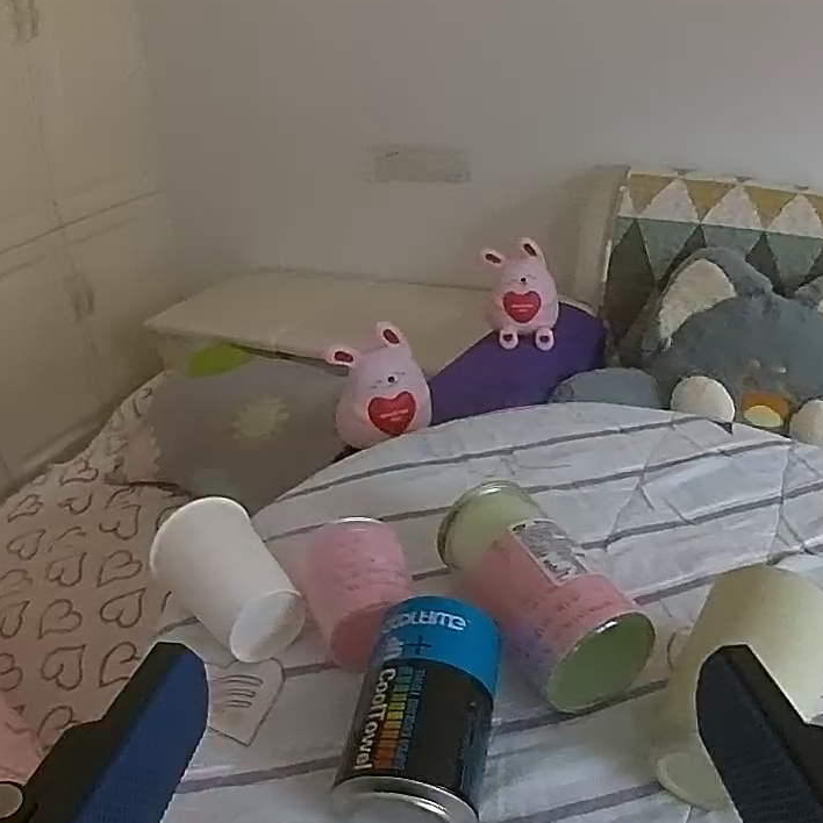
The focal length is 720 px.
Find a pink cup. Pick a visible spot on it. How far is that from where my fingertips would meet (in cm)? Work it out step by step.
Where the fingertips would meet: at (457, 662), depth ≈ 12.9 cm
Pink cup: at (350, 573), depth ≈ 38.8 cm
Forward = object depth − fingertip depth = 38.8 − 12.9 = 25.9 cm
Right of the fingertips ≈ -5.6 cm
Down from the fingertips ≈ 2.3 cm
Straight-line distance = √(forward² + right² + down²) = √(25.9² + (-5.6)² + 2.3²) = 26.6 cm
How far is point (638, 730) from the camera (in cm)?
34.6
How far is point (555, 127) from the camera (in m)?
1.306
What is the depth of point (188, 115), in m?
1.770
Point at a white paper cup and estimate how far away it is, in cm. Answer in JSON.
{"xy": [208, 558], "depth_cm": 39.9}
